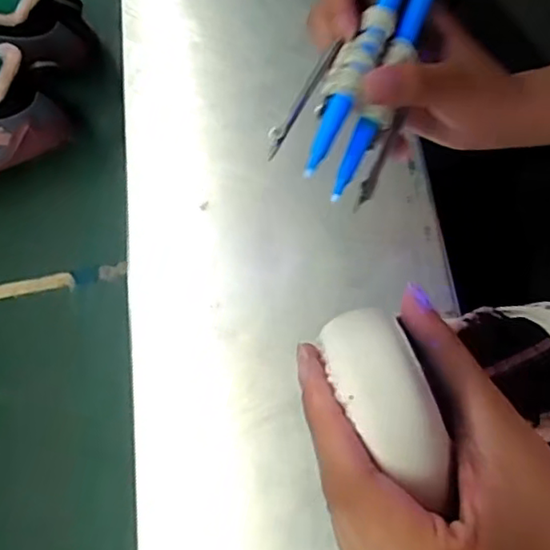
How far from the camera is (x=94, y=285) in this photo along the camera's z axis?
0.512 m

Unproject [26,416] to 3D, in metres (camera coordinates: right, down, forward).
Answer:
(-0.185, 0.103, 0.514)

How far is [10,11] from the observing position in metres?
0.484

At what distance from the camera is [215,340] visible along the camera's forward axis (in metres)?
0.456

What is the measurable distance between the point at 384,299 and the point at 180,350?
0.150 metres

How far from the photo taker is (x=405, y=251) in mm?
435

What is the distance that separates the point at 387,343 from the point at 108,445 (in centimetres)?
35.3

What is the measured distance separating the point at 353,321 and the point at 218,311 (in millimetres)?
247

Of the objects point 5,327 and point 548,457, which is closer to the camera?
point 548,457

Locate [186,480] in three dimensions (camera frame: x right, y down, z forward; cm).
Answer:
(-5.5, 13.2, 44.0)

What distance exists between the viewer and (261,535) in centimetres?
42.2

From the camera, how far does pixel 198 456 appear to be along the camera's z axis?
44.1 centimetres

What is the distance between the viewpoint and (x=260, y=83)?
0.487m

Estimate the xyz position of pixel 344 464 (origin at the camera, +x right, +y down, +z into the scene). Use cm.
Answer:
(2.2, 5.7, 19.7)

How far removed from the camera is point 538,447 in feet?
0.709

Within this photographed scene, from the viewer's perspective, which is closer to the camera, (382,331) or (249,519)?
(382,331)

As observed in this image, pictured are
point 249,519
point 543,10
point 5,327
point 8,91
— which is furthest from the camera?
point 543,10

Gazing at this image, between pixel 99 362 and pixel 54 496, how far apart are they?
9.7 centimetres

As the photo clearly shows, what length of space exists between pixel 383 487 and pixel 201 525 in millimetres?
269

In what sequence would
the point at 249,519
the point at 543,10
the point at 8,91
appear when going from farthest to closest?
the point at 543,10 > the point at 8,91 > the point at 249,519

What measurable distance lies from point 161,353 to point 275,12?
0.290 m

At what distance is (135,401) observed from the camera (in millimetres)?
462

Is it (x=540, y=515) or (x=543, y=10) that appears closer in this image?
(x=540, y=515)
